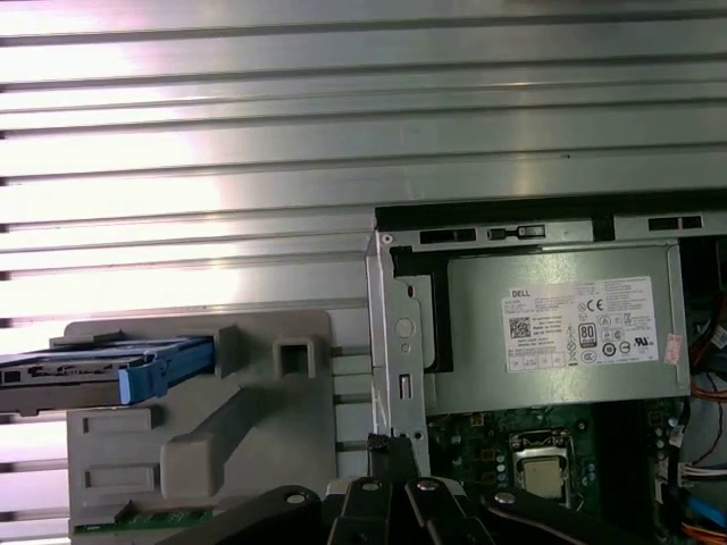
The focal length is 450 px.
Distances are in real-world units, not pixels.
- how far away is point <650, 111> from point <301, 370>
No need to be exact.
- 0.37 metres
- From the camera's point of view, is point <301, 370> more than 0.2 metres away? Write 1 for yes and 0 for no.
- 1
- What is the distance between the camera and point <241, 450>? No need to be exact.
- 0.37 metres
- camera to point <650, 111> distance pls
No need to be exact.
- 0.39 metres
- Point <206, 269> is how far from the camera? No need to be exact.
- 0.38 metres
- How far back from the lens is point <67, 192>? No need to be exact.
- 0.38 metres
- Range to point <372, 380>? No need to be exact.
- 0.37 metres
